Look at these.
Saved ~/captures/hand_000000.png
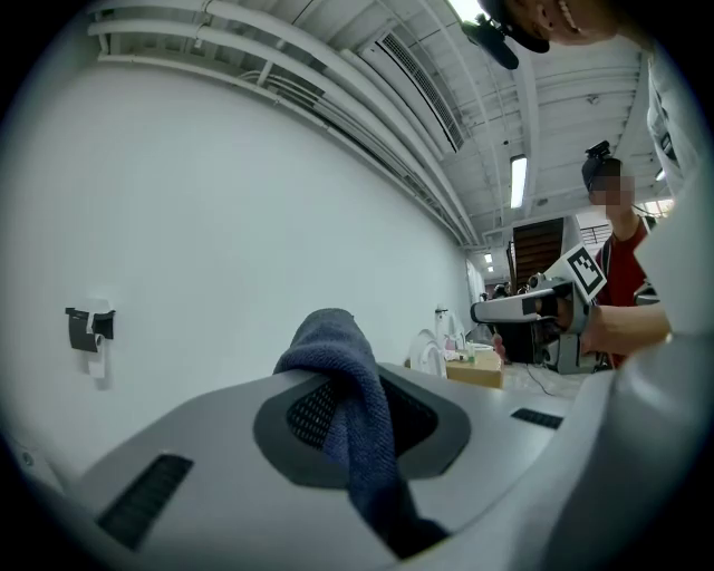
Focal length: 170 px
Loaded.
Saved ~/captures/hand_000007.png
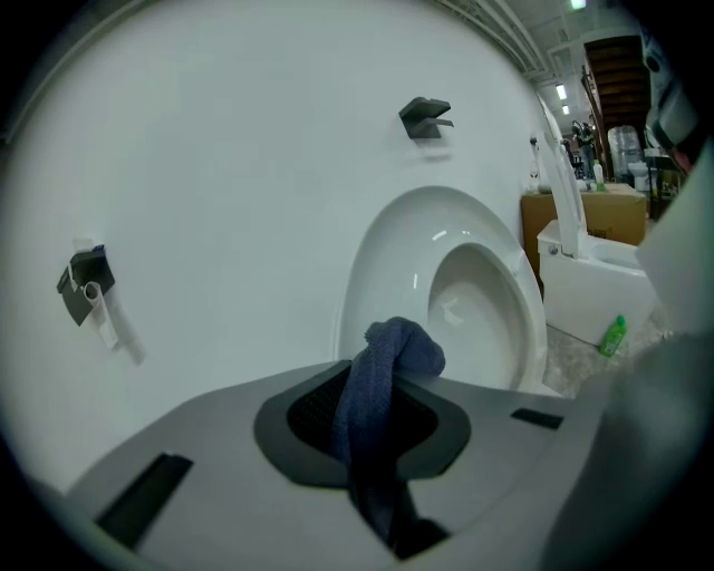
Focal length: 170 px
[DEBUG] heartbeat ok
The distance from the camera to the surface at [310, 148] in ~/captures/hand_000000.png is ninety-eight centimetres.
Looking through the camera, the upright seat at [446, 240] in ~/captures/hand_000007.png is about sixteen centimetres away.
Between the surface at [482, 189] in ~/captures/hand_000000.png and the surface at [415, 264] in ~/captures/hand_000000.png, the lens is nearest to the surface at [415, 264] in ~/captures/hand_000000.png.
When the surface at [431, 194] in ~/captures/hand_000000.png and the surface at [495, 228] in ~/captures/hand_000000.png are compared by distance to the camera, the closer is the surface at [431, 194] in ~/captures/hand_000000.png.
